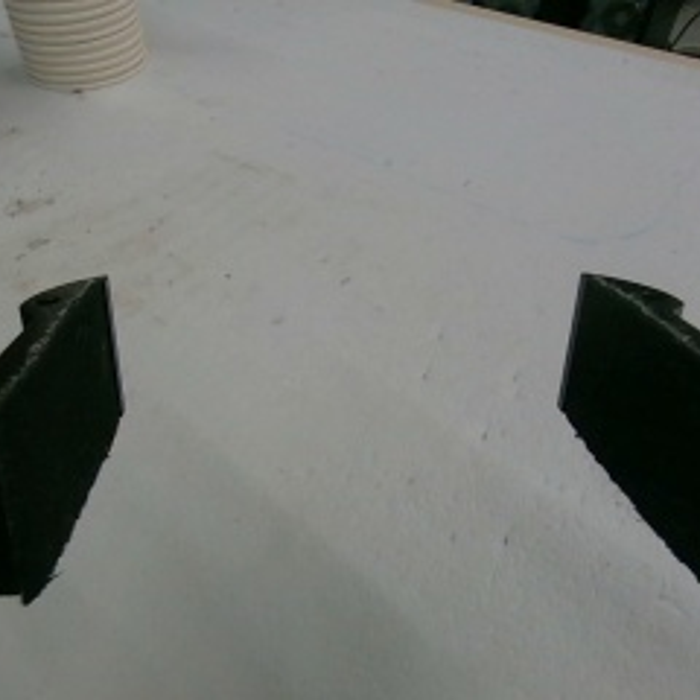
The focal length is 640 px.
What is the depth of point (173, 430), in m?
0.191
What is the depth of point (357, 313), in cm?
22.5
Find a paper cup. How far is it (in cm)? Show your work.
Position in the image: (80, 36)
Opposite edges: (18, 45), (144, 45)
Apparent span = 144 - 18 = 126 px
Actual span ≈ 6.9 cm
Distance from the camera = focal length · actual span / apparent span = 640 · 6.9 / 126 = 35.0 cm
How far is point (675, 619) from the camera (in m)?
0.149
